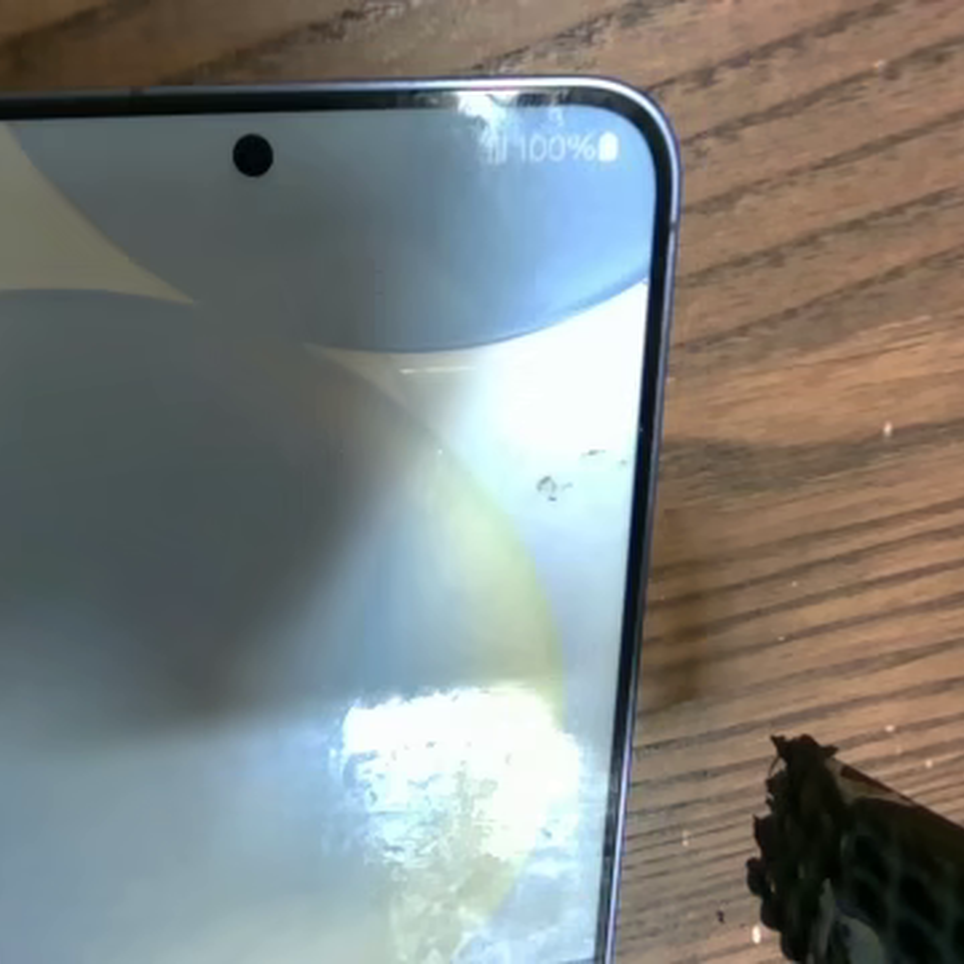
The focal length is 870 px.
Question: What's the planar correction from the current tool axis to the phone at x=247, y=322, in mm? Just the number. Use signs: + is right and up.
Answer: (-10, 50)

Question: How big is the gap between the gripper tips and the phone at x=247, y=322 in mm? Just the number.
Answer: 52

